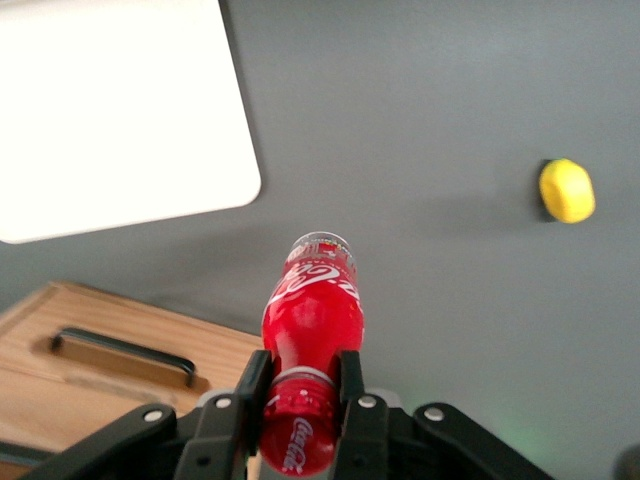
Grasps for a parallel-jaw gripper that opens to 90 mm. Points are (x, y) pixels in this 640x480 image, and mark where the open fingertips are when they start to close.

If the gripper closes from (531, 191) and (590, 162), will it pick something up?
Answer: Yes

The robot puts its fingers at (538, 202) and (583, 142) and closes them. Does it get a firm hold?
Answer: No

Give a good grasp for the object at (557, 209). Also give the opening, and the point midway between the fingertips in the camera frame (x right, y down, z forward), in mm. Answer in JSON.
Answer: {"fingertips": [[531, 198], [594, 179]], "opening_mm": 80, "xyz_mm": [302, -65, 486]}

